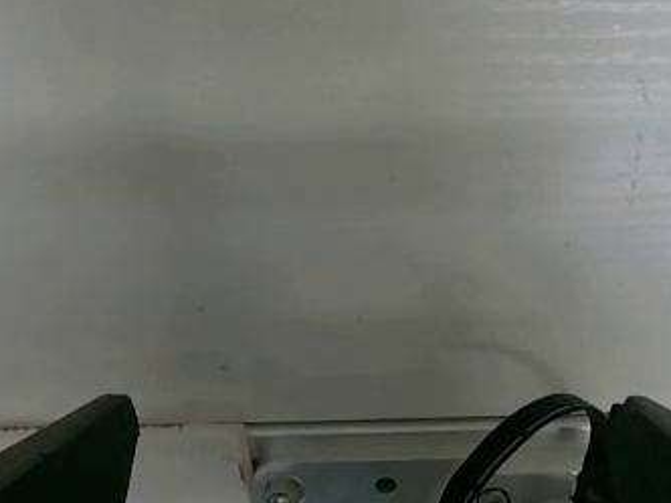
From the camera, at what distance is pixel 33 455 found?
112mm

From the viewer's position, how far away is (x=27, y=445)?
0.118 meters

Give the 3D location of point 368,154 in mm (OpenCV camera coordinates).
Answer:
(8, -24, 198)

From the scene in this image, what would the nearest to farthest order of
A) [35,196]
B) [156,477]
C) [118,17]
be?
1. [118,17]
2. [35,196]
3. [156,477]

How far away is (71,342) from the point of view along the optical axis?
0.229m

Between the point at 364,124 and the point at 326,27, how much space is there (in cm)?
2.4

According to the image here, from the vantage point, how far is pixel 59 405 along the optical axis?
0.783ft

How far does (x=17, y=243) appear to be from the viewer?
0.218 metres

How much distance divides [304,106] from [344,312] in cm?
5.7

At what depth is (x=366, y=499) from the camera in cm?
22.8

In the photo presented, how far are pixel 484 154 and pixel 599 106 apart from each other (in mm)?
29

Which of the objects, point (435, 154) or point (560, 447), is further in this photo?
point (560, 447)

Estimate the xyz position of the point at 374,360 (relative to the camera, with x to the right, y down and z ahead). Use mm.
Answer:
(11, 31, 222)

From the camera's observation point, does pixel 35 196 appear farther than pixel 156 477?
No

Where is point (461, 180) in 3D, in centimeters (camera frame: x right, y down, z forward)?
(3.2, -1.8, 19.9)

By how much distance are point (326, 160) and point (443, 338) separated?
59mm

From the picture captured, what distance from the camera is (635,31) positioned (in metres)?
0.180

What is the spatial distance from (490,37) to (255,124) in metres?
0.060

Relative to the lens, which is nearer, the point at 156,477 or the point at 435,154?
the point at 435,154

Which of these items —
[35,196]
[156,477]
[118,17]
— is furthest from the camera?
[156,477]

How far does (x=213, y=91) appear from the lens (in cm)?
19.6

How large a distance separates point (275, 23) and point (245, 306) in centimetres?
7.5

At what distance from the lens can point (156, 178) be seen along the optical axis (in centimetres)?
20.7
